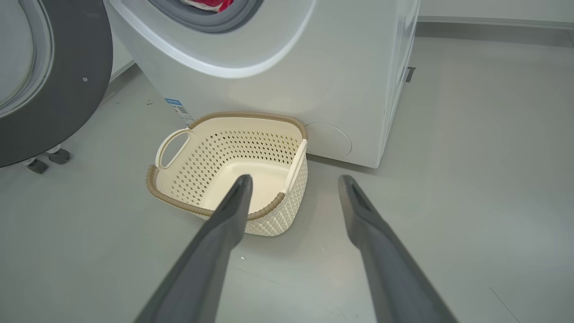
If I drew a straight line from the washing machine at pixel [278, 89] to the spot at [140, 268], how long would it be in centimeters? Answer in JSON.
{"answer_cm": 44}
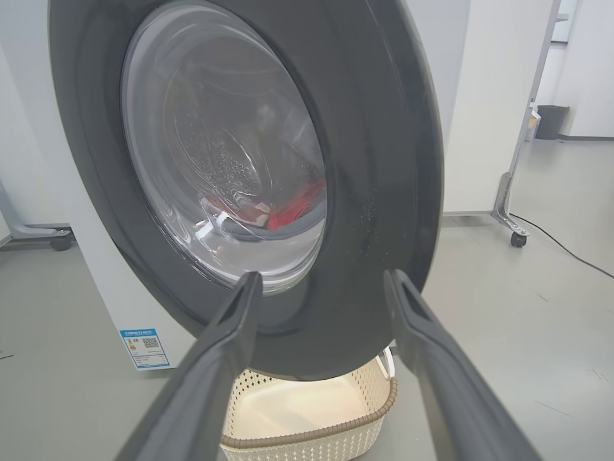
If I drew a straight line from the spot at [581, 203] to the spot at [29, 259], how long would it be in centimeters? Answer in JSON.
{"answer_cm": 213}
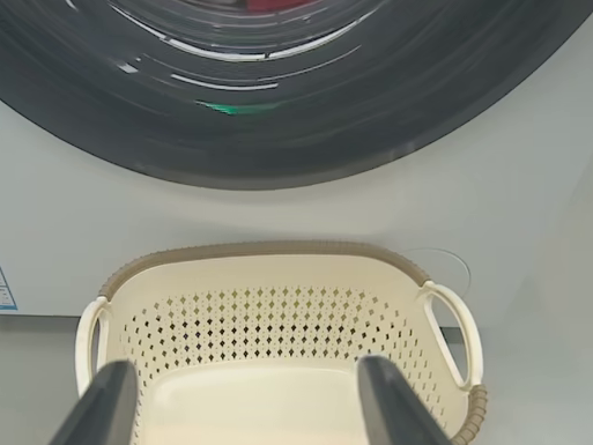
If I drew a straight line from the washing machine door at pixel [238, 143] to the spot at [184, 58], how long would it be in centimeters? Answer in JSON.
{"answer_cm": 6}
